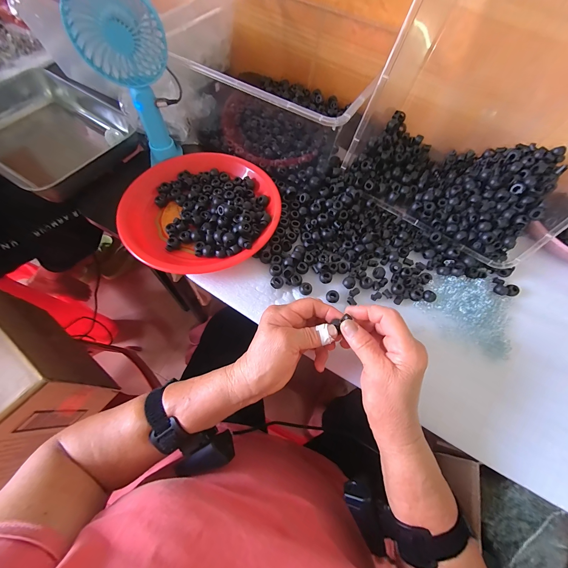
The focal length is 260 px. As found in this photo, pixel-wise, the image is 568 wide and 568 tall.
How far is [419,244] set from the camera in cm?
39.8

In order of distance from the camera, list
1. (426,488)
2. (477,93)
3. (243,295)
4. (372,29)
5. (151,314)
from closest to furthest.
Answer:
1. (426,488)
2. (243,295)
3. (477,93)
4. (372,29)
5. (151,314)

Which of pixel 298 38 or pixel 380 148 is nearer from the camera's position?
pixel 380 148

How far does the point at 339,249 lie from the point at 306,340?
0.170 metres

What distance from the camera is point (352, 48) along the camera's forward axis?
0.485 meters

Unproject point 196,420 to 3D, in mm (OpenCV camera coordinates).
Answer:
(-94, 145, 275)

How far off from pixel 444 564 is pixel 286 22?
820 millimetres

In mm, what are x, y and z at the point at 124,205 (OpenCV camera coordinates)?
(-231, -114, 373)

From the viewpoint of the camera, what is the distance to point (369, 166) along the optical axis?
0.421 m

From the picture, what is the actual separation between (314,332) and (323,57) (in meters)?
0.561

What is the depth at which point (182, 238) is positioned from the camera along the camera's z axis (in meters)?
0.370

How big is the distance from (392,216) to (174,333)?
3.099 ft

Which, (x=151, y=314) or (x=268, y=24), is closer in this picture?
(x=268, y=24)

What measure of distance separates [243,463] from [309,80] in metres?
0.712

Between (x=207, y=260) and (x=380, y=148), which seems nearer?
(x=207, y=260)

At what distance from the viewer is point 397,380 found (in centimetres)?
22.9

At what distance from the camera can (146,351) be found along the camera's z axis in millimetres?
1014

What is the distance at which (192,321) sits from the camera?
1074 mm

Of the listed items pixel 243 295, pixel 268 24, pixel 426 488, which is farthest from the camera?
pixel 268 24

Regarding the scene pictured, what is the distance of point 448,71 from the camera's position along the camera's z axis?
1.365 ft

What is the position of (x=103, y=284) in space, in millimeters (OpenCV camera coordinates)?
(-721, 1, 1027)

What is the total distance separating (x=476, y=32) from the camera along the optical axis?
0.381 metres

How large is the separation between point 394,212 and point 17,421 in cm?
63.7
